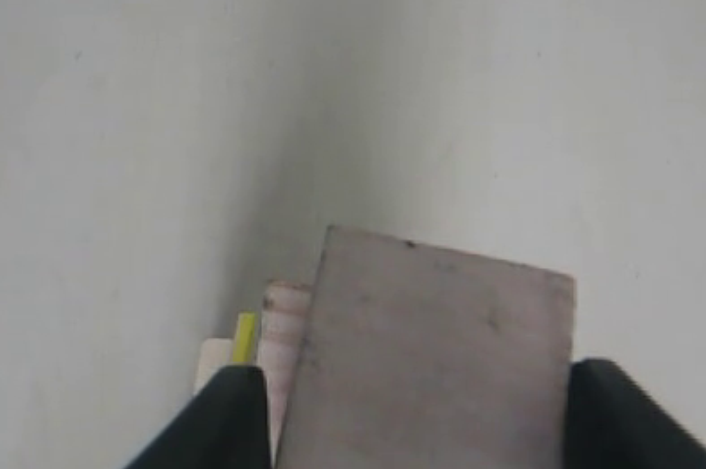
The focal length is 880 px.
> What vertical correction in the tool frame aligns the tool tip with the smallest cube at [427, 362]? Tell me briefly.
0.9 centimeters up in the tool frame.
> Estimate the distance from the camera to the smallest cube at [427, 362]. Tell me briefly.
Maybe 11.9 centimeters.
